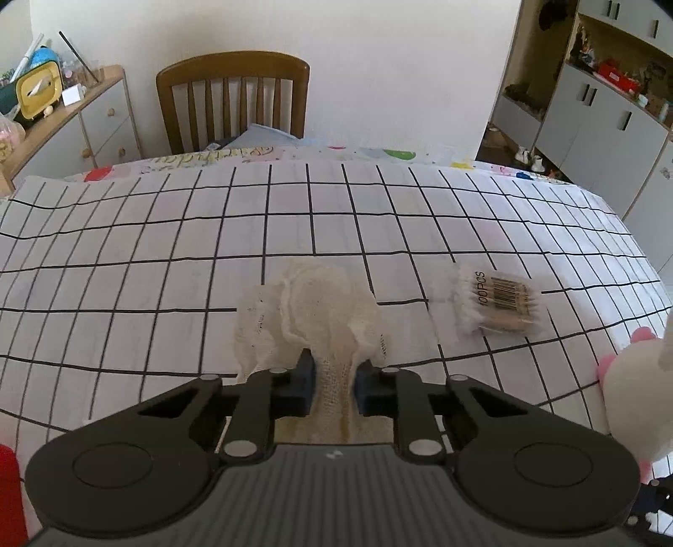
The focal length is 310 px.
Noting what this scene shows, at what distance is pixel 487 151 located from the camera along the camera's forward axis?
2.115 meters

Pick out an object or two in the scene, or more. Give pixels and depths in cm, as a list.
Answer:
- gridded tabletop (168, 235): 24.1 cm
- wooden chair (233, 67): 67.7 cm

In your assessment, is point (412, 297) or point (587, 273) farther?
point (587, 273)

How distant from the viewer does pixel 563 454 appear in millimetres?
47

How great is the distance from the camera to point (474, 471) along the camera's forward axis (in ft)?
0.163

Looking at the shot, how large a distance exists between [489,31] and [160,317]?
1.207 meters

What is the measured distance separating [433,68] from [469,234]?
89.3 centimetres

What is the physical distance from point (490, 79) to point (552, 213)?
90.4 centimetres

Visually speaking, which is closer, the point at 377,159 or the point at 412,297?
the point at 412,297

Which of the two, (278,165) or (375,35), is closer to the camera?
(278,165)

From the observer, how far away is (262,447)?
0.060m

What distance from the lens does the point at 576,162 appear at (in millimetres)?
1612

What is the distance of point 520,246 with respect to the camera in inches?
10.70

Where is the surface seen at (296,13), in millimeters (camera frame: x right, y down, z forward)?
(-104, -760, 650)

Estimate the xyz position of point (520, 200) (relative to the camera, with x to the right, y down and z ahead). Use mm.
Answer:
(228, -98, 326)

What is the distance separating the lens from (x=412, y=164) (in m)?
0.340

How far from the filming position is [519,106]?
2.022 meters

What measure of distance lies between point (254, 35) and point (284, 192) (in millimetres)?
760
